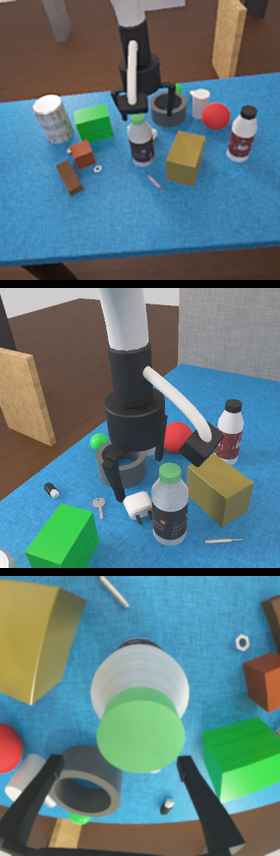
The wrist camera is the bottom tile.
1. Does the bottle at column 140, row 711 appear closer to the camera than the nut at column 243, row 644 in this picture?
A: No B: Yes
B
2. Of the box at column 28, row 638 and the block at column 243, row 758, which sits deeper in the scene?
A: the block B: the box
A
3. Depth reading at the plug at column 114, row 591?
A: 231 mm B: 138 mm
B
